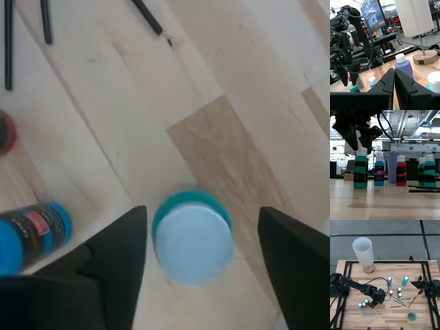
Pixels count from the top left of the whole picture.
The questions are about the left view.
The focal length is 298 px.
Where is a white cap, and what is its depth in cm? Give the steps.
Position in the image: (192, 240)
Endpoints: (167, 213), (217, 273)
Apparent size = √((217 − 167)² + (273 − 213)²) = 78 px
True size ≈ 2.6 cm
Depth = focal length × true size / apparent size = 298 × 2.6 / 78 = 9.9 cm
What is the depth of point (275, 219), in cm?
9.0
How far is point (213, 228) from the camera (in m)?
0.099
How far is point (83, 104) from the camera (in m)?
0.198
